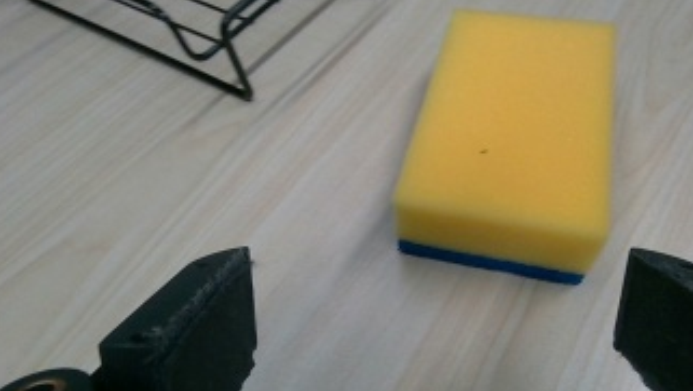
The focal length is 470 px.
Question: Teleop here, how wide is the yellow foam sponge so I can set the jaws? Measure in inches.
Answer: 2.6

